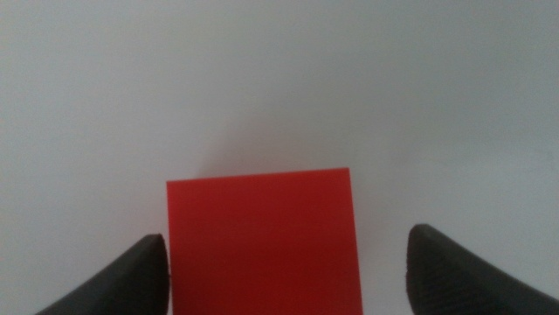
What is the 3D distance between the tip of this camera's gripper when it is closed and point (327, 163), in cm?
6.2

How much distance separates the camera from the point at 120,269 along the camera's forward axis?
3.64 inches

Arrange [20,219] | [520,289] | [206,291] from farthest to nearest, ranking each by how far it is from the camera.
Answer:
[20,219] > [206,291] > [520,289]

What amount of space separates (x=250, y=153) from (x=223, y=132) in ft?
0.048

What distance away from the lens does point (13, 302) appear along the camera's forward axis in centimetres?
15.3

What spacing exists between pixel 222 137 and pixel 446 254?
10.4 cm

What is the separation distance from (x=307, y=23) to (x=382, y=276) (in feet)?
0.381

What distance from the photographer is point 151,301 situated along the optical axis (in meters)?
0.101

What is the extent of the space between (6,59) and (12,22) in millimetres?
16

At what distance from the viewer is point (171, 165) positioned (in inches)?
6.51

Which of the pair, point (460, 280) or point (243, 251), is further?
point (243, 251)

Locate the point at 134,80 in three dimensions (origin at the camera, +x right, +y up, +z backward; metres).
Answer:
(-0.063, 0.034, -0.168)

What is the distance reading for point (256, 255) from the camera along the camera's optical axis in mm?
114

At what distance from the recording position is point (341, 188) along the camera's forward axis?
12.0 centimetres

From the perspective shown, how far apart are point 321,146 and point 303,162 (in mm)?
11

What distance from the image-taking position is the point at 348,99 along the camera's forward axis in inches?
6.95

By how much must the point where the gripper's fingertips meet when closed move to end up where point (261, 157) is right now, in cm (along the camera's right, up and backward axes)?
(-1.3, 3.0, -5.1)

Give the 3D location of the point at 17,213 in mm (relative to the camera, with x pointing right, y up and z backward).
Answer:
(-105, -22, -157)

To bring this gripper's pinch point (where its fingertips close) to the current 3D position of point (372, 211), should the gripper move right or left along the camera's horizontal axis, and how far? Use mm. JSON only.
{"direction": "right", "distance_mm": 35}

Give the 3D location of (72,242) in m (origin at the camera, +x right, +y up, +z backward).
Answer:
(-0.084, -0.033, -0.158)

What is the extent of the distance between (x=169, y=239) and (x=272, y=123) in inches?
2.97

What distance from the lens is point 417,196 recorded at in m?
0.174

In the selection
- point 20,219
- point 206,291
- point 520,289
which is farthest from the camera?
point 20,219

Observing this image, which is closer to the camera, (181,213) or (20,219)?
(181,213)

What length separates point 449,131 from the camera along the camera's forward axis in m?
0.179

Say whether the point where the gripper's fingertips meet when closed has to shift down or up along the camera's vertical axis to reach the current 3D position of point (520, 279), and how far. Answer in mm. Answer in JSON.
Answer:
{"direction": "down", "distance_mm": 24}
